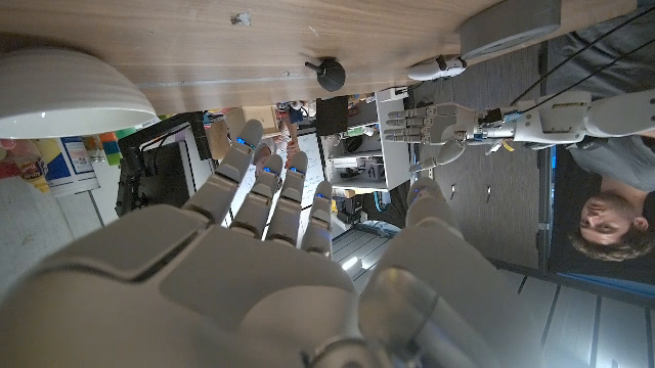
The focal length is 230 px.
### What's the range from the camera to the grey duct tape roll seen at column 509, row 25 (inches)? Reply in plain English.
It's 14.0 inches away.

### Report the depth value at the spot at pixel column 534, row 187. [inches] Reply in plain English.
I'd say 74.2 inches.

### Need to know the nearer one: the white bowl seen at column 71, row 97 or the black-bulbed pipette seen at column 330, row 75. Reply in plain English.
That's the white bowl.

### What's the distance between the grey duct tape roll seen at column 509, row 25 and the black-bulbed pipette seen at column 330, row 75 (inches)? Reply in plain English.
I'd say 11.5 inches.

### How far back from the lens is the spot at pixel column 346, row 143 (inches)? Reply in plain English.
Its depth is about 109.1 inches.

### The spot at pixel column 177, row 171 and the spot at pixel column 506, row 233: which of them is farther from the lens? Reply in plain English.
I'd go with the spot at pixel column 506, row 233.

